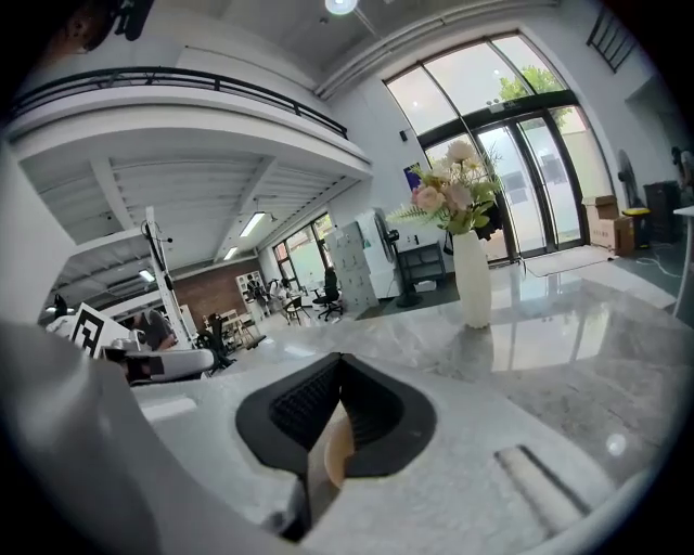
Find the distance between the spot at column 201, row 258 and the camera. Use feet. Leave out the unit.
14.4
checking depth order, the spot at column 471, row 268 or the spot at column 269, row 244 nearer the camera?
spot at column 471, row 268
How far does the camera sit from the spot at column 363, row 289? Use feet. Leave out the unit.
11.0
